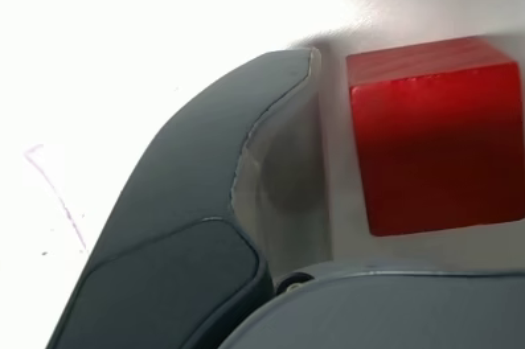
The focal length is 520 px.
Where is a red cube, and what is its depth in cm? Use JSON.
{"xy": [434, 105], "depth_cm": 11.5}
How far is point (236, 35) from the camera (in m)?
0.156
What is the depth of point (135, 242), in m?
0.075
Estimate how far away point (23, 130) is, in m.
0.169
